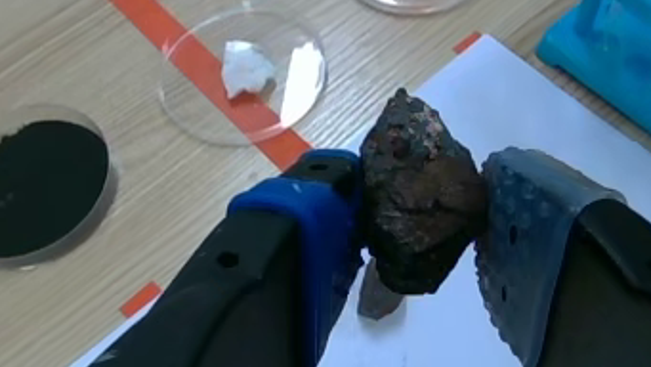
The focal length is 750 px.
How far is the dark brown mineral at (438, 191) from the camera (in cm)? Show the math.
Actual span ≈ 2.3 cm
Edges: (366, 193), (486, 190)
Span in the image = √((486 - 366)² + (193 - 190)²) = 120 px
Distance from the camera = focal length · actual span / span in the image = 750 · 2.3 / 120 = 14.4 cm
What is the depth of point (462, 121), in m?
0.380
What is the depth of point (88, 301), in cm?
34.2
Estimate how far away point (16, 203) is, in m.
0.367
